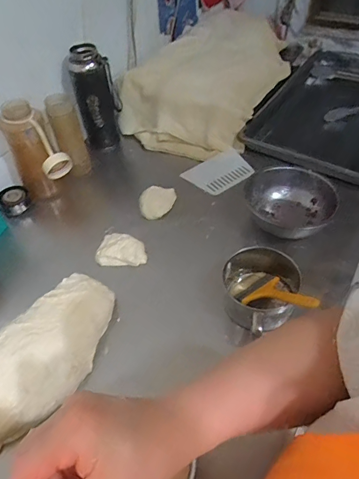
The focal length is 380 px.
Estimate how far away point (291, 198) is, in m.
0.775
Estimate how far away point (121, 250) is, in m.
0.752
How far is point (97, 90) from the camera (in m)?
0.879
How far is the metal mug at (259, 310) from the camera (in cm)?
67.6
